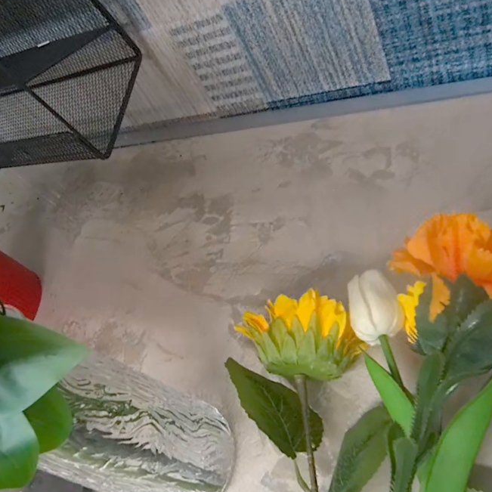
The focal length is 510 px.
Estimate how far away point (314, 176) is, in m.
0.46
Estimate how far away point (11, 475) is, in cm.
21.8
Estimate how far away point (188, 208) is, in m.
0.53
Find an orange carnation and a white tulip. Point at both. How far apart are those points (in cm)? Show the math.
Orange carnation: at (456, 245), depth ≈ 24.9 cm
White tulip: at (375, 310), depth ≈ 32.1 cm
Gap across the image ≈ 3.5 cm
Depth gap = 32.1 - 24.9 = 7.2 cm
Distance = sqrt(gap across the image^2 + depth gap^2) = sqrt(3.5^2 + 7.2^2) = 8.0 cm
